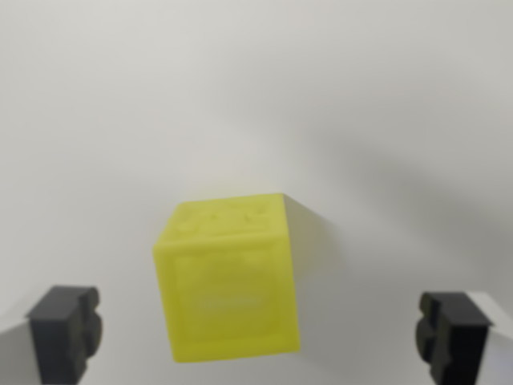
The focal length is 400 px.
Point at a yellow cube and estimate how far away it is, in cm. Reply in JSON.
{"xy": [221, 250], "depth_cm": 16.2}
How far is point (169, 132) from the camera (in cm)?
19.8
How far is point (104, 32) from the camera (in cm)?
18.5
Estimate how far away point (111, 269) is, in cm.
21.8
